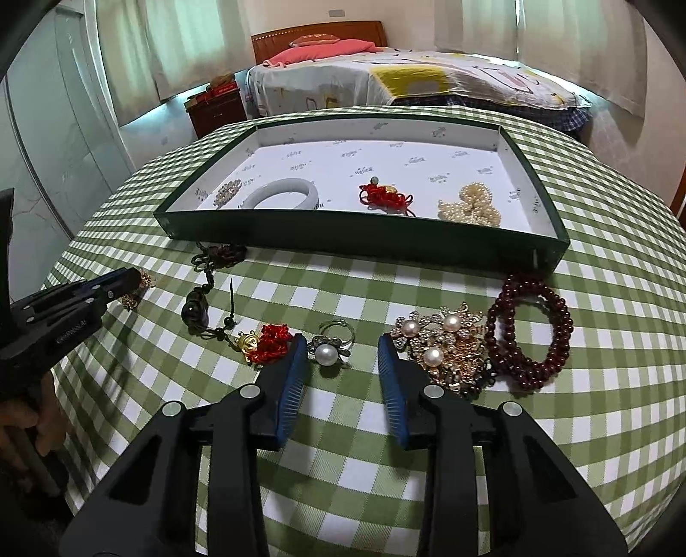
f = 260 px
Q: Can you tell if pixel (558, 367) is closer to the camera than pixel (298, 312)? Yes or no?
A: yes
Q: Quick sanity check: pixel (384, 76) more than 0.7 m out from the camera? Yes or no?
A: no
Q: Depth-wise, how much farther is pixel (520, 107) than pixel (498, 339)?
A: Depth difference is 0.514 m.
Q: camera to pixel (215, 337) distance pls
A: 0.147 m.
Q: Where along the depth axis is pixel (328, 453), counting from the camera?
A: About 0.099 m.
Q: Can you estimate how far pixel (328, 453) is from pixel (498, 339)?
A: Around 0.103 m.
